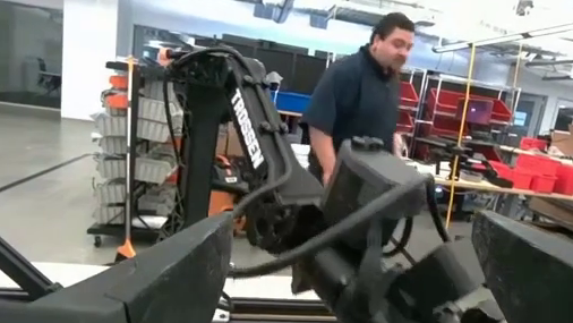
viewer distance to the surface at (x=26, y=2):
530.3 cm
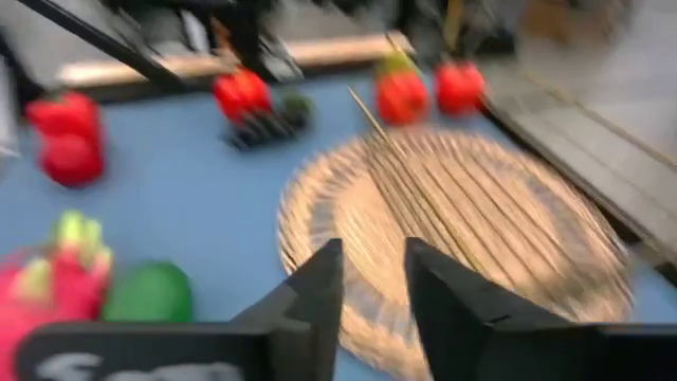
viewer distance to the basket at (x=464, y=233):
37.8 cm
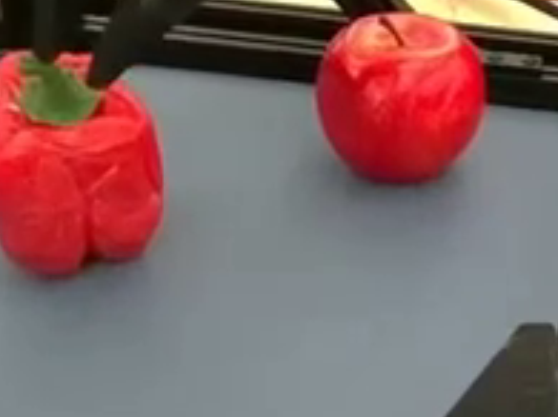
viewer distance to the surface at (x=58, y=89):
36.6 cm
